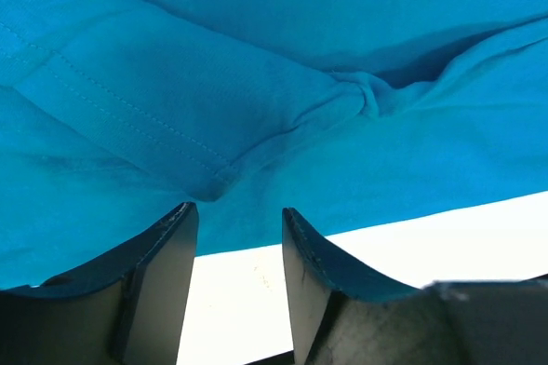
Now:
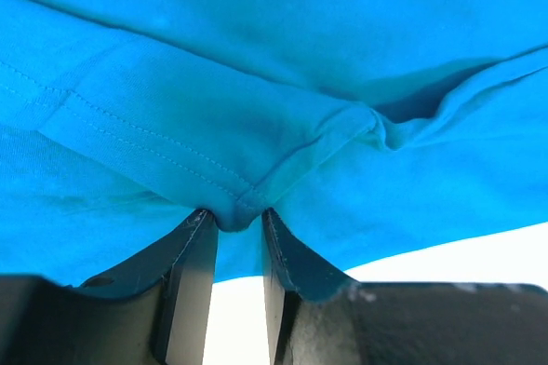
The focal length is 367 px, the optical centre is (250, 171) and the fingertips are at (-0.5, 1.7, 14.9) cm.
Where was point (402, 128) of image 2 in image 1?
[402, 95]
